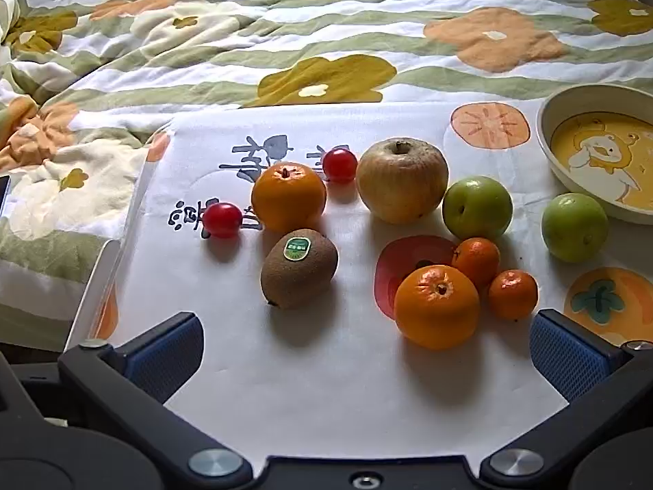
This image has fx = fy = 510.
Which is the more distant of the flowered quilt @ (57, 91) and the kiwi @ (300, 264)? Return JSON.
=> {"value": "flowered quilt"}
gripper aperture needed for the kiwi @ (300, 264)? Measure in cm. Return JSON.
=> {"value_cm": 6.1}
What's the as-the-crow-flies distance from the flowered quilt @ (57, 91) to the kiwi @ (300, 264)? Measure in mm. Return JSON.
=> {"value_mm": 939}
